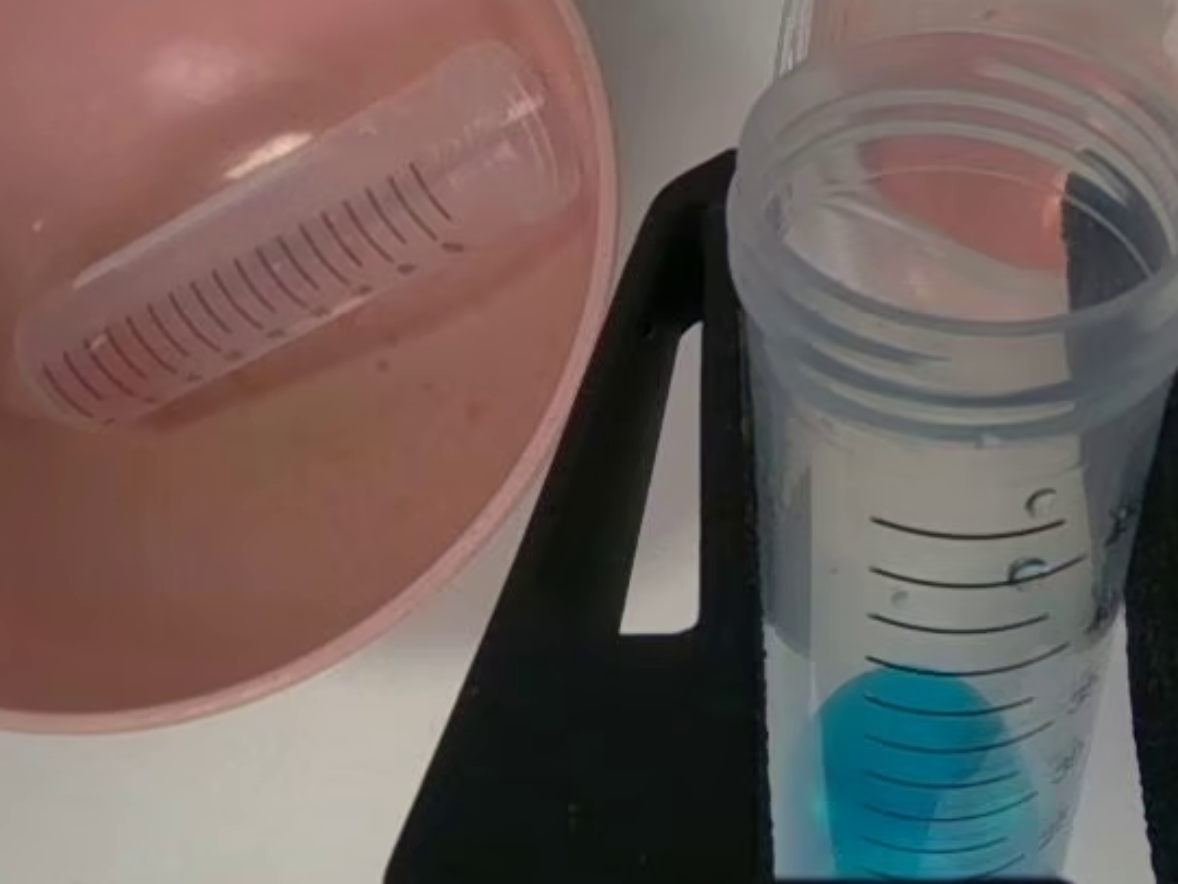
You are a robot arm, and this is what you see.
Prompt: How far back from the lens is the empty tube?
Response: About 24.1 cm from the camera.

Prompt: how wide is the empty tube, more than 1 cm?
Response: Yes

